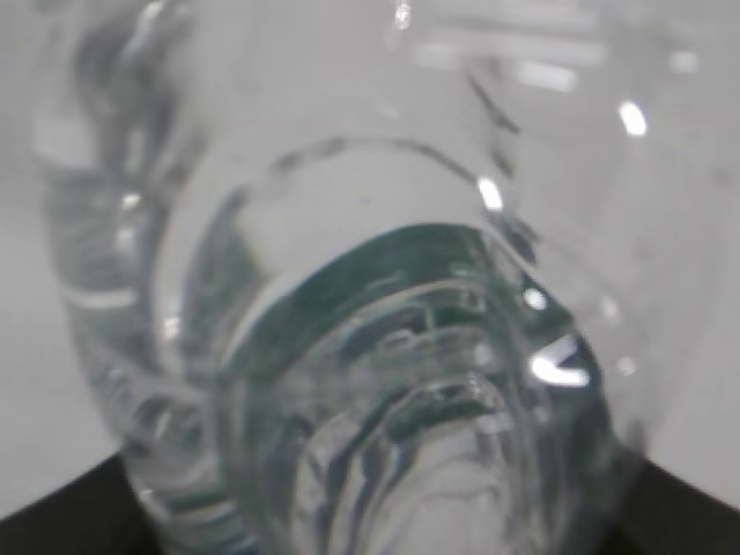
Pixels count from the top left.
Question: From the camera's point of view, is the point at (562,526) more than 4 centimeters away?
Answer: yes

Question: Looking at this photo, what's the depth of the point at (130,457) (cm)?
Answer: 8.2 centimeters

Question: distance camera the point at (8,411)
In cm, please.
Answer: 26.5 centimeters

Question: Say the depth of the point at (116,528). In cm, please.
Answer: 6.3 centimeters

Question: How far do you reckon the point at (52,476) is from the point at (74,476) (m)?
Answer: 0.012 meters

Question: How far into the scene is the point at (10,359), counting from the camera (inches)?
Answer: 10.5 inches

